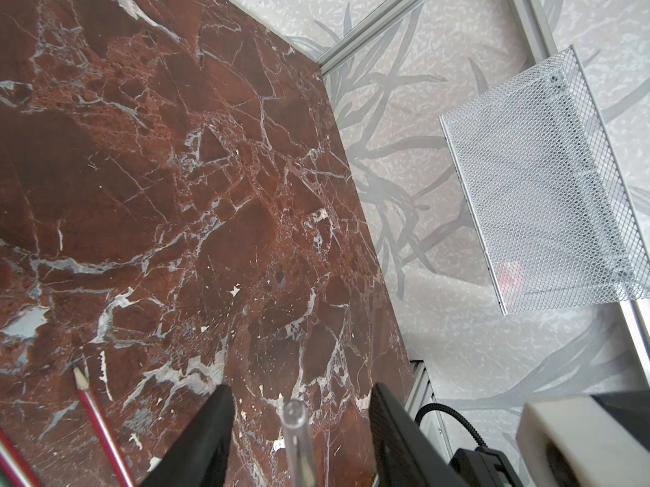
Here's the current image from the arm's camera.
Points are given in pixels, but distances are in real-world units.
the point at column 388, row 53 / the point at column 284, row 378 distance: 66.2 cm.
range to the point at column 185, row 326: 22.9 cm.
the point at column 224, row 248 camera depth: 28.4 cm.
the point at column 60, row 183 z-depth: 17.8 cm.
